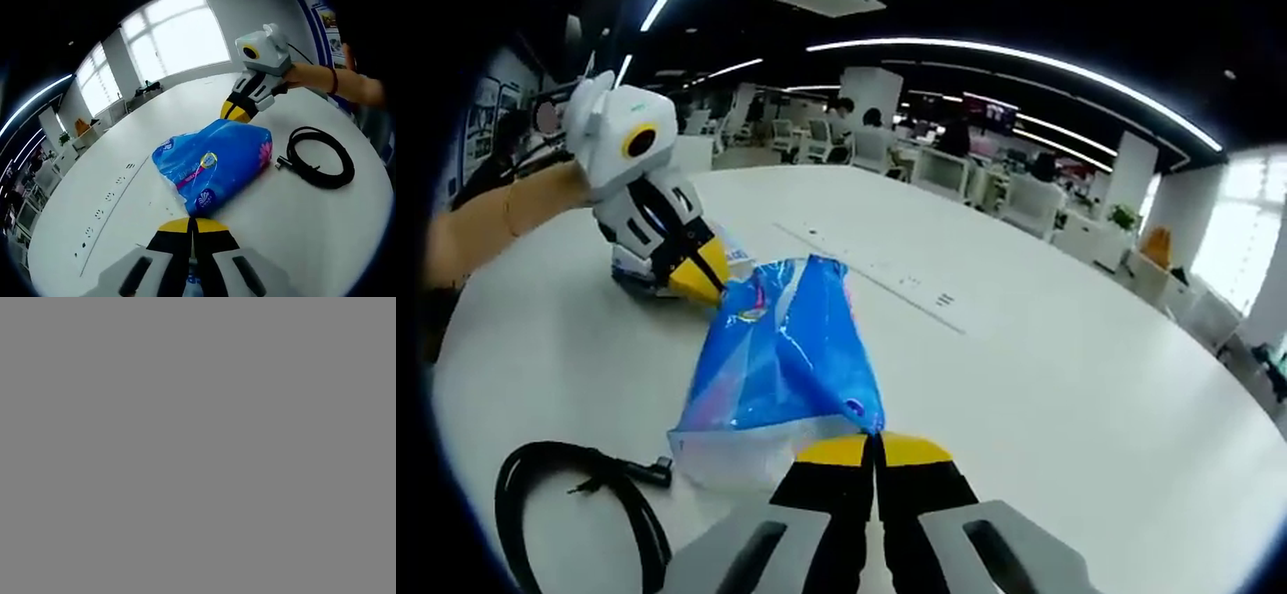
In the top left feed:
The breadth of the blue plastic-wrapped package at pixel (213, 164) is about 82 mm.
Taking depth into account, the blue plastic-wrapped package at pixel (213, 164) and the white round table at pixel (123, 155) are 302 mm apart.
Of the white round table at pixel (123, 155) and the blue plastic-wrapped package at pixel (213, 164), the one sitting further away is the white round table.
